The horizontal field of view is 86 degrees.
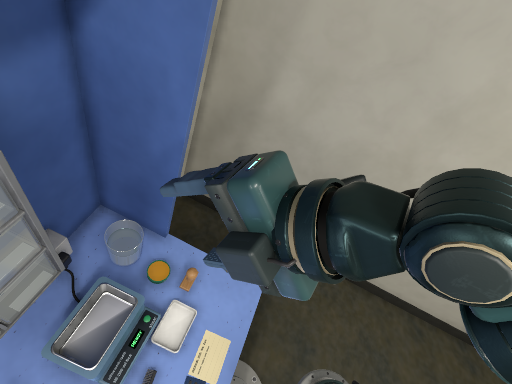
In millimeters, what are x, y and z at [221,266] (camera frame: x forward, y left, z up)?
(279, 35, -76)

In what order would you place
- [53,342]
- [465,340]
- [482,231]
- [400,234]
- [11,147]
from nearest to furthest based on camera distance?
[482,231], [400,234], [11,147], [53,342], [465,340]

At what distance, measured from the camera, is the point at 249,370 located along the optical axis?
4.463 ft

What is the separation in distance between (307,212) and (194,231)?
164.9 cm

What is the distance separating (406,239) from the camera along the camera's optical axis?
0.133 m

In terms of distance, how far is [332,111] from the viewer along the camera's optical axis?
3.660ft

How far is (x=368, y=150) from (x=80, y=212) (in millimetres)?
1086

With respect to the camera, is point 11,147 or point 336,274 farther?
point 11,147

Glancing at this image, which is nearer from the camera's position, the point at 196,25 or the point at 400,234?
the point at 400,234

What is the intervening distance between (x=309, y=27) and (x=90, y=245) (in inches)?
38.37

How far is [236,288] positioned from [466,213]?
778 millimetres

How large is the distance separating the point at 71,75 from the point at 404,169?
1.206 meters

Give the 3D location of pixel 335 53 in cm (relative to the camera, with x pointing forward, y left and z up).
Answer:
(96.4, -28.1, 49.0)

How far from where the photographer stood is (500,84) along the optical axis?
867 mm

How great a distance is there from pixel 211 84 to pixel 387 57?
2.323 ft

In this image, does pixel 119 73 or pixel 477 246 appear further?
pixel 119 73

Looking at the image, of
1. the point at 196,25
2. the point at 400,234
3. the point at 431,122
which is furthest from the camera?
the point at 431,122

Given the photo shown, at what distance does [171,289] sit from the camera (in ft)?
2.489

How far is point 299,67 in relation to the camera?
1039mm

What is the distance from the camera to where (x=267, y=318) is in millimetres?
1582

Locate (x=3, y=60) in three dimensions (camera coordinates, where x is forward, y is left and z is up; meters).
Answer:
(0.362, 0.335, 0.175)

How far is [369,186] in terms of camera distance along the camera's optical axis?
0.169 meters

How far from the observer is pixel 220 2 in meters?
0.960
